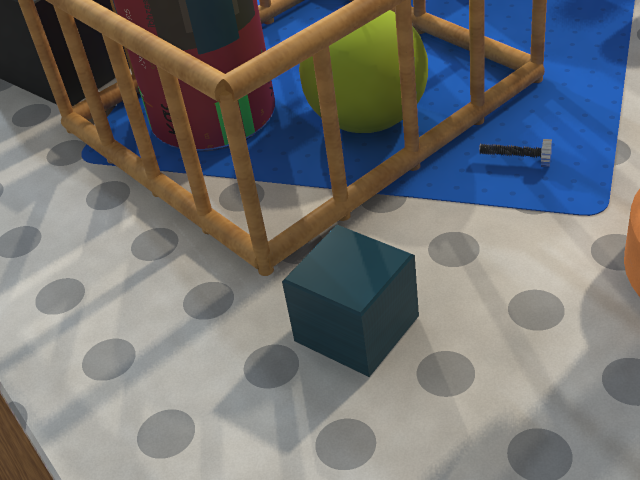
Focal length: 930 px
The distance between the lens and the block at x=352, y=299 is 37.1 cm.
From the lens, the bolt at x=520, y=151 is about 47.5 cm away.
Looking at point x=322, y=242 and point x=496, y=59, the one further back is point x=496, y=59.
Given point x=19, y=20 and point x=409, y=87, the farther one from the lens is point x=19, y=20.
Point x=182, y=114 is at a depth of 42.0 cm.
Of point x=372, y=317 and point x=354, y=35, the camera is farther from point x=354, y=35.
The distance of point x=409, y=87 from the block at x=352, y=299 is about 13.1 cm.
The bolt at x=520, y=151 and point x=182, y=114 are 17.4 cm apart.
